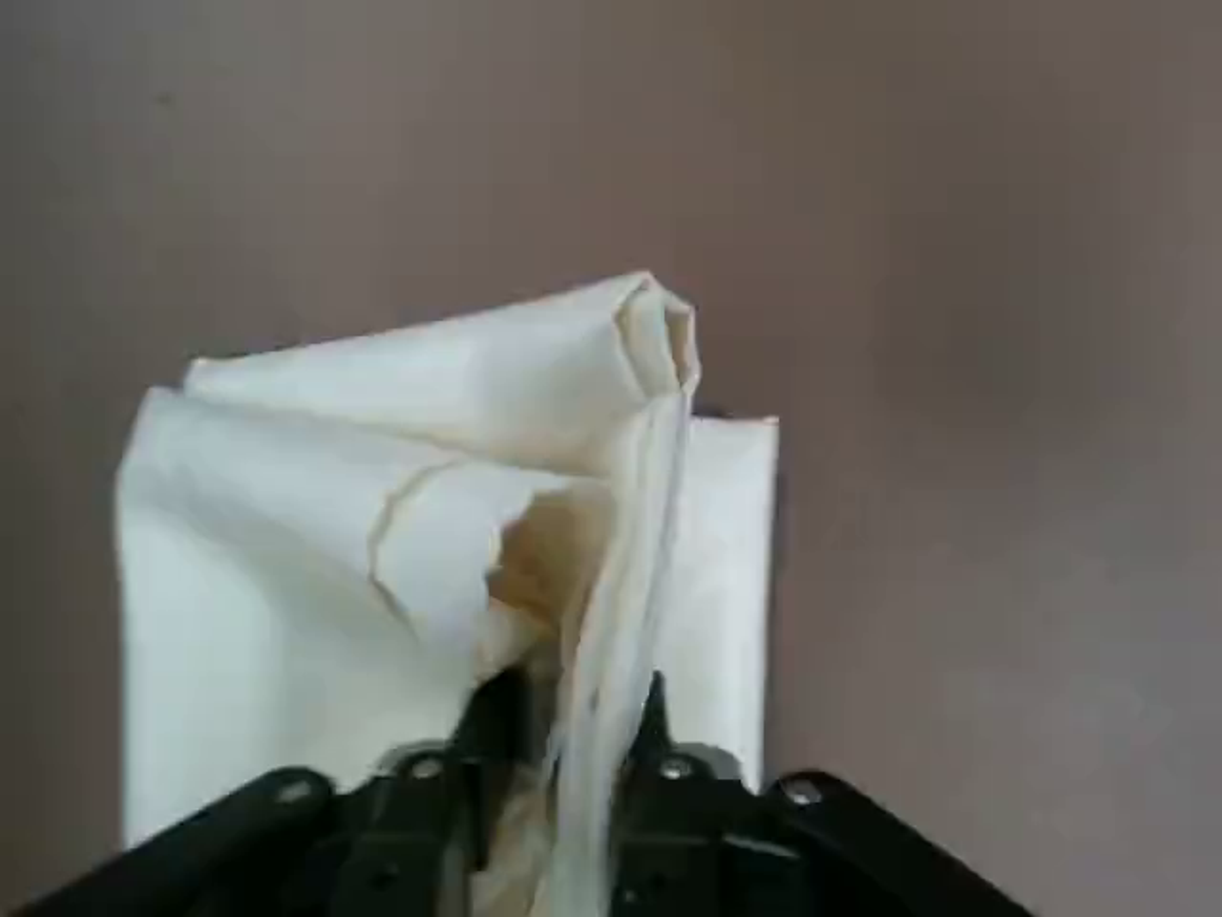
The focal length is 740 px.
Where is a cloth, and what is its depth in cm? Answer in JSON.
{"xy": [367, 520], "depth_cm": 15.1}
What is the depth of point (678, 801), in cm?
10.1
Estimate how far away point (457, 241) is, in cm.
23.9
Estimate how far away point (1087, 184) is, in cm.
26.7
